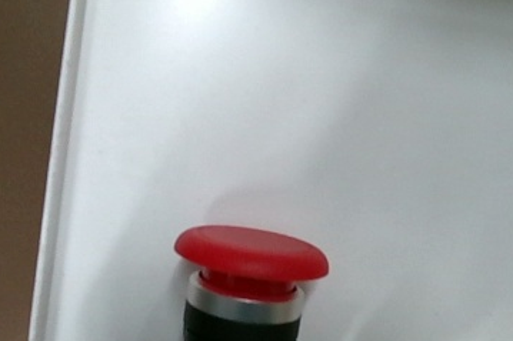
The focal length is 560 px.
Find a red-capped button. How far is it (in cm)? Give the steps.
Position in the image: (256, 264)
Opposite edges: (178, 251), (323, 275)
Size in pixels = sqrt((323 - 178)^2 + (275 - 251)^2) = 147 px
Physical size: about 3.8 cm
Depth = focal length * physical size / size in pixels = 560 * 3.8 / 147 = 14.5 cm
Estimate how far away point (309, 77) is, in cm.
16.8
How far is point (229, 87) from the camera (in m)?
0.17
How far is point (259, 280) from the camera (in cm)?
14.2
